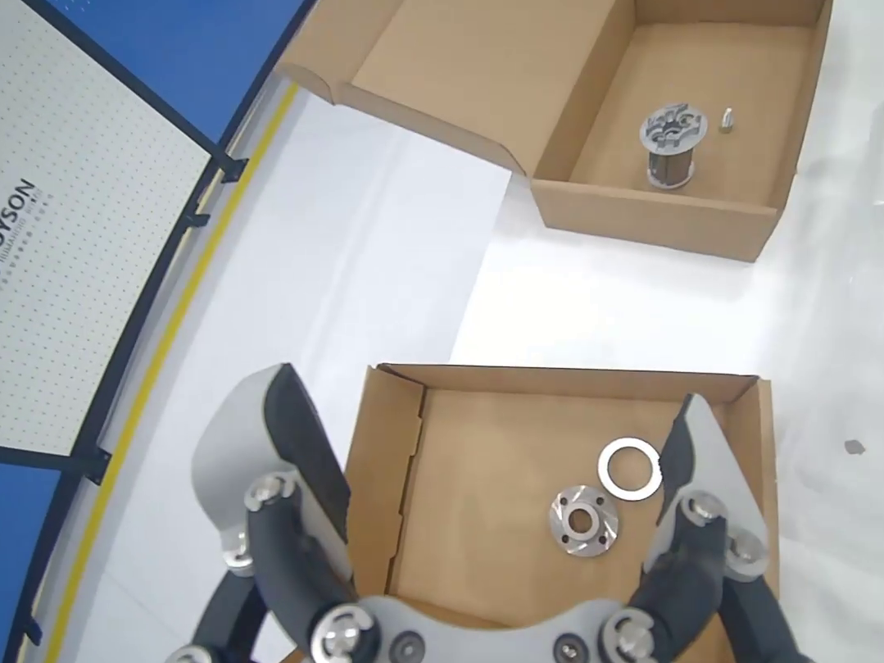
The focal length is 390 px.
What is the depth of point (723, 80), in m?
0.39
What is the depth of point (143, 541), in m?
1.15
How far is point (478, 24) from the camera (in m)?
0.39
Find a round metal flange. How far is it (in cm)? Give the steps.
Location: (577, 501)
Opposite edges: (583, 485), (583, 556)
Span in pixels = 556 - 485 = 71 px
Real span ≈ 5.6 cm
Distance from the camera = focal length × real span / span in pixels = 390 × 5.6 / 71 = 30.8 cm
